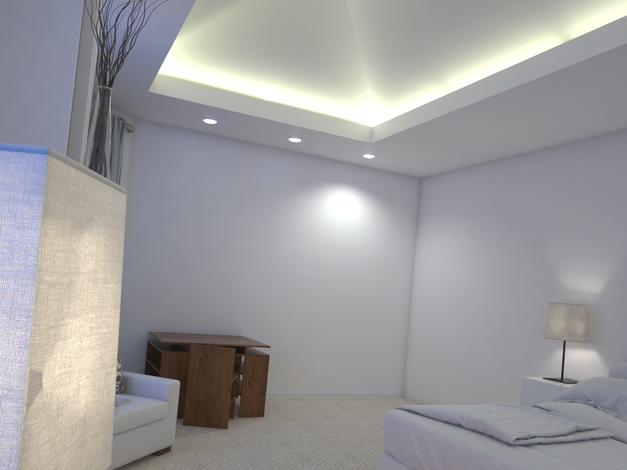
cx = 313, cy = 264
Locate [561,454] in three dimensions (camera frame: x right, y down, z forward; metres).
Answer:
(1.03, 0.79, 2.26)

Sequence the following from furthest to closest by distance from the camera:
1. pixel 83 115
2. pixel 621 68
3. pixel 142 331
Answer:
pixel 142 331 > pixel 621 68 > pixel 83 115

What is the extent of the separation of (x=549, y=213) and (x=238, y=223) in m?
2.81

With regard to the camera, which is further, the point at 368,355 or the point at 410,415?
the point at 368,355

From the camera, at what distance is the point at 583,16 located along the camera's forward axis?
3.04 m

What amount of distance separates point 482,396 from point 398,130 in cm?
255

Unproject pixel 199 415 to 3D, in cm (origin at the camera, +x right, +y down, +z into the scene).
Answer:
(-86, 115, 411)

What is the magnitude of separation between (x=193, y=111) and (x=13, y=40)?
3.73m

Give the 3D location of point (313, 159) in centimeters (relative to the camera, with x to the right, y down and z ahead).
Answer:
(0, -109, 565)

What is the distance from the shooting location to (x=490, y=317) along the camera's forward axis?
5.03 metres

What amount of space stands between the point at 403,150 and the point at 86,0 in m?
4.17

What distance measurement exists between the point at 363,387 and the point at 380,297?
100 cm

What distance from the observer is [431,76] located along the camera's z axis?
13.6 feet

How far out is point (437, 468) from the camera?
247 centimetres

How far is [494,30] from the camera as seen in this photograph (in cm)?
346

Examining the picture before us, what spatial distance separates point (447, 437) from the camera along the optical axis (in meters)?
2.47

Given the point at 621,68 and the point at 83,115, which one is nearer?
the point at 83,115

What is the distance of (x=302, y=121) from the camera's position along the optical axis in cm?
468

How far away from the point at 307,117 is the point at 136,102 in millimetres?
1413

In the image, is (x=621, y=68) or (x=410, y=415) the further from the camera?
(x=621, y=68)

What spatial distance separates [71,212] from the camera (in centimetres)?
48

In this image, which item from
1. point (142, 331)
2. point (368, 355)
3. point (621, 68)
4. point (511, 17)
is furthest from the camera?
point (368, 355)

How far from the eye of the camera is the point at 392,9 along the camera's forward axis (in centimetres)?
381
